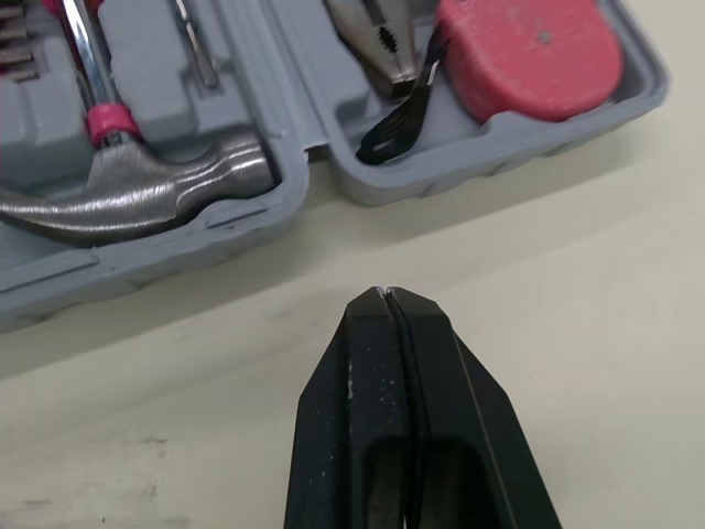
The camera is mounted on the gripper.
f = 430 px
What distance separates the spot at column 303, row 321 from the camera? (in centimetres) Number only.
12.2
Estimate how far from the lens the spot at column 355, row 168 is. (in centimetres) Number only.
12.0
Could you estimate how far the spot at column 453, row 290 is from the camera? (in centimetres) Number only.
13.0
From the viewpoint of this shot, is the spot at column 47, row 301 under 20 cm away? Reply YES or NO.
YES
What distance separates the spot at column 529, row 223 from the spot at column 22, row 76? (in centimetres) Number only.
15.6
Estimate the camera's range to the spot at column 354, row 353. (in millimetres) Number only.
67
